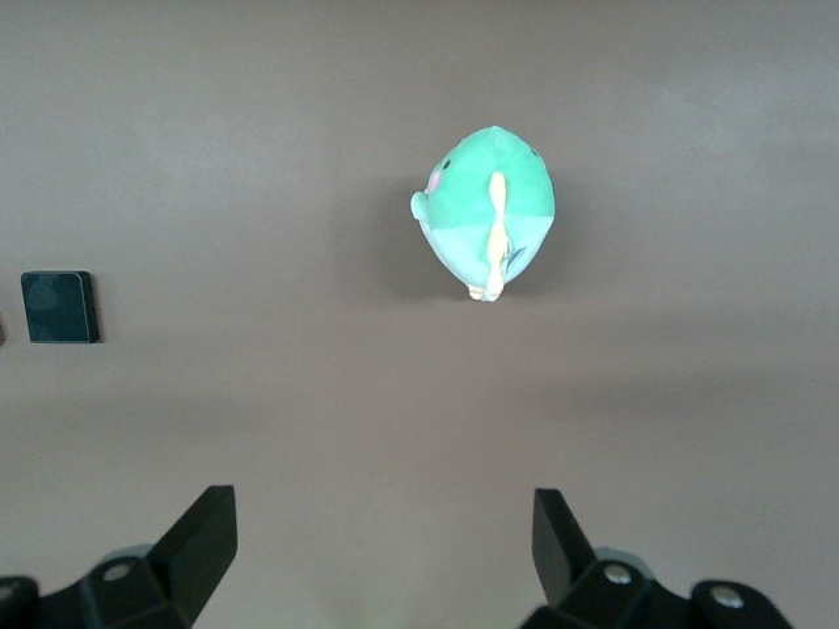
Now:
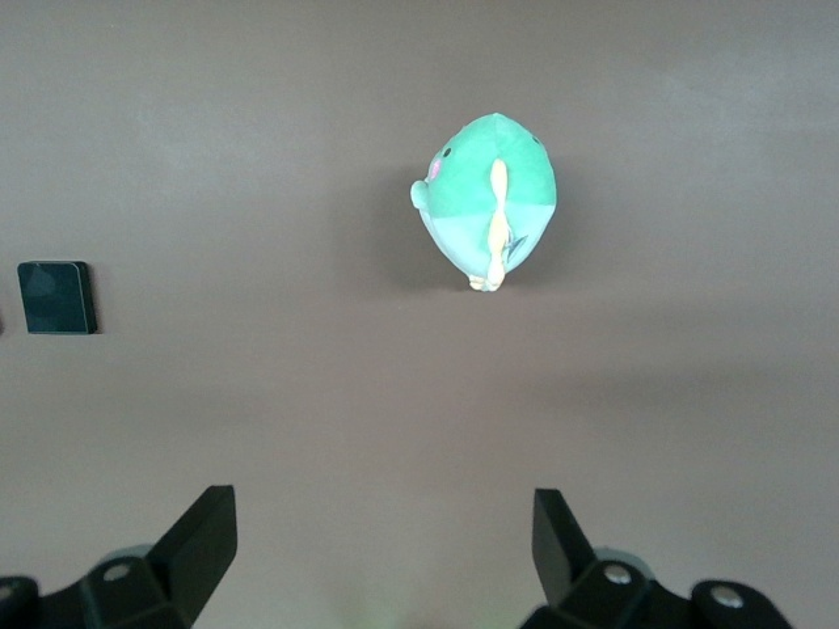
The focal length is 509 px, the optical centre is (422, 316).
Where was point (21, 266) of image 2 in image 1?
[24, 276]
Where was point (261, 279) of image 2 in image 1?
[262, 289]
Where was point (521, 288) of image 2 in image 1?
[520, 298]
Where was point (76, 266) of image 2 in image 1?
[79, 276]
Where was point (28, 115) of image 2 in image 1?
[33, 127]
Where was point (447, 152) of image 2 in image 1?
[447, 164]
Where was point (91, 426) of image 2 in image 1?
[91, 435]
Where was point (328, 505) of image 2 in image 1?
[328, 514]
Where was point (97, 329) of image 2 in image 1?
[99, 338]
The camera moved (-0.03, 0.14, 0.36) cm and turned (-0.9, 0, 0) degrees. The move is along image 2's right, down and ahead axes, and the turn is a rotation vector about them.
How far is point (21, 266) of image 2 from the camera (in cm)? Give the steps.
In image 1: (24, 276)
Lens distortion: small
With the camera's turn undone = (24, 276) rotated by (0.9, 0, 0) degrees = (23, 268)
Parallax in x = 23 − 21 = 2 px, too small to triangulate
Depth ≈ 57.1 cm
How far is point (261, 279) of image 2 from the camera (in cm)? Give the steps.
In image 1: (262, 289)
Lens distortion: small
With the camera's turn undone = (262, 289) rotated by (0.9, 0, 0) degrees = (262, 281)
Parallax in y = 281 − 279 = 2 px, too small to triangulate
Depth ≈ 57.7 cm
